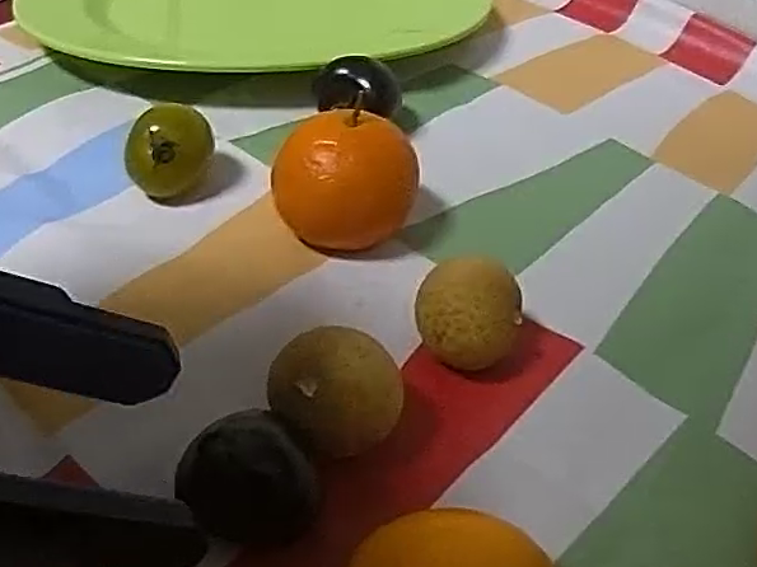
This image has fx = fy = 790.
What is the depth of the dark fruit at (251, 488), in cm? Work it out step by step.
True size ≈ 2.6 cm
Edge pixels: (205, 429), (293, 541)
Size in pixels = √((293 − 205)² + (541 − 429)²) = 142 px
Distance = focal length × true size ÷ size in pixels = 790 × 2.6 ÷ 142 = 14.5 cm
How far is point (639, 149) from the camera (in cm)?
28.8
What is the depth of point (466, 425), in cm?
17.9
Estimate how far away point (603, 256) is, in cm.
23.3
